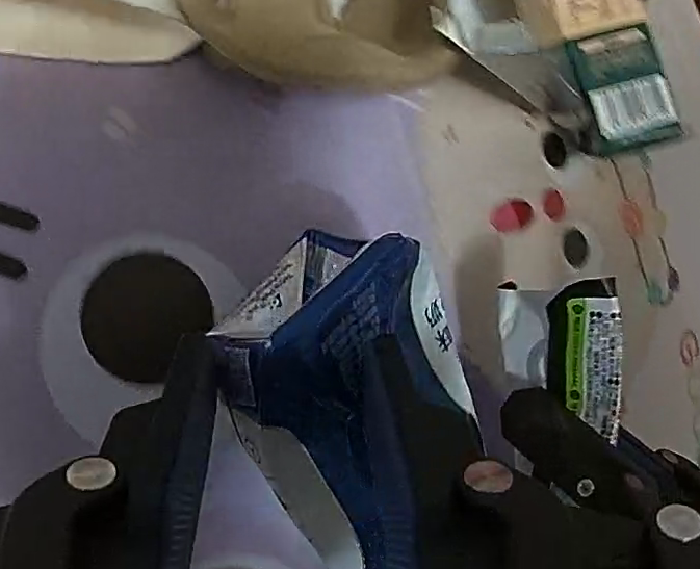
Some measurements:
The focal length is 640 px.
1. I need to know which is nearer the camera, point (x=83, y=111) or point (x=176, y=5).
point (x=176, y=5)
2. What's the camera's distance to point (x=259, y=520) in cm?
18.5
3. does point (x=240, y=451) sit closer to the lens than point (x=447, y=180) does
Answer yes or no.
yes
4. Tell me how far into the scene point (x=415, y=67) sits, measured from the camera. In cm, please.
18.7
5. Range to point (x=59, y=80) in cm?
17.3
